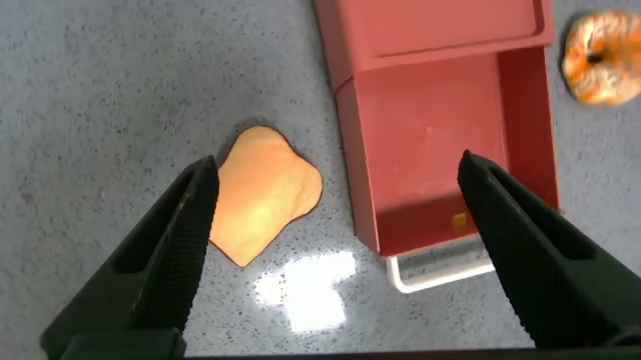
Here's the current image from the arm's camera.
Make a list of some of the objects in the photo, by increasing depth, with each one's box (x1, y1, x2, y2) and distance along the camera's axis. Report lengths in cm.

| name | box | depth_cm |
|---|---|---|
| orange bread slice toy | [210, 126, 323, 267] | 29.3 |
| red plastic box | [315, 0, 558, 264] | 33.9 |
| orange donut | [562, 12, 641, 106] | 36.5 |

